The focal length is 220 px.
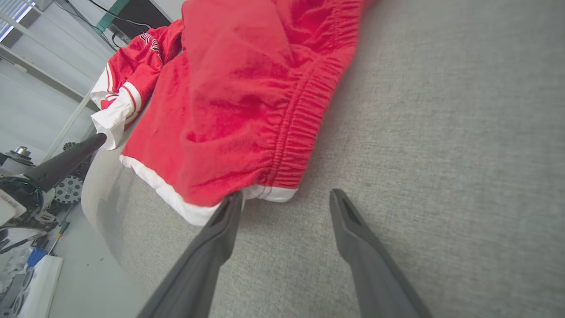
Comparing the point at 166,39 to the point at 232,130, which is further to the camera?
the point at 166,39

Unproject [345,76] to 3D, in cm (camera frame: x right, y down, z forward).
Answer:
(3.8, -6.0, 13.0)

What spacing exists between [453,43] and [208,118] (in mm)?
126

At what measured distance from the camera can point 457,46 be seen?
10.0 cm

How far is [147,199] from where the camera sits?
0.212 metres

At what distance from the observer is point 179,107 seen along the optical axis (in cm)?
20.3

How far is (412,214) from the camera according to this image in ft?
0.270

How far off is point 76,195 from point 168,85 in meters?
1.770

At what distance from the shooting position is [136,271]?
17.8 cm

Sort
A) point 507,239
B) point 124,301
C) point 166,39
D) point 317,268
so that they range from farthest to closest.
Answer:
point 124,301
point 166,39
point 317,268
point 507,239

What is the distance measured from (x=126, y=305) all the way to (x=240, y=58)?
99.0cm

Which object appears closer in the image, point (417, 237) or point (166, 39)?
point (417, 237)

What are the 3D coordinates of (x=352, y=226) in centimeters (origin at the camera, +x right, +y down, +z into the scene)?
(2.6, 1.9, 7.9)

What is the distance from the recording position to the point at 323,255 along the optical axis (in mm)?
94

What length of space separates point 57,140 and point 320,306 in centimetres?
264.0

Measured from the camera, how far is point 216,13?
14.0cm

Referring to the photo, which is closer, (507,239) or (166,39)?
(507,239)

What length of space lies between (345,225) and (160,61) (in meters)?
0.416

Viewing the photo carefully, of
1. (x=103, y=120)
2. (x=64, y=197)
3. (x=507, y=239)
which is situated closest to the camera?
(x=507, y=239)

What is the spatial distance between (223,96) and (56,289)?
1698mm

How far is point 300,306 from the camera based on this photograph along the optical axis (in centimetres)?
9.1

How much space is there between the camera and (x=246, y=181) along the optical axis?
10.1cm

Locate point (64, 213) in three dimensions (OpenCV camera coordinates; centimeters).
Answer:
(-158.3, 27.1, 151.3)
